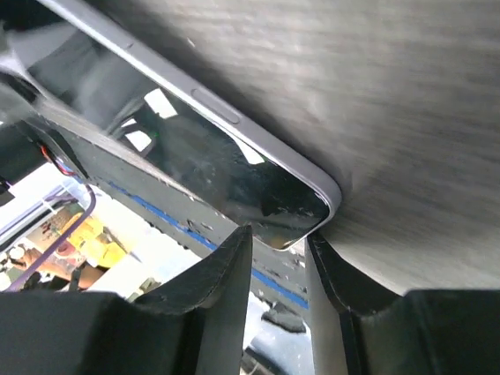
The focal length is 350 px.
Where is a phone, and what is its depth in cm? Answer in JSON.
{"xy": [139, 100], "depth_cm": 12.5}
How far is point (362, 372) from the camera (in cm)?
5.4
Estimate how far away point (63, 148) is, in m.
0.365
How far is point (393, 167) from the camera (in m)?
0.092
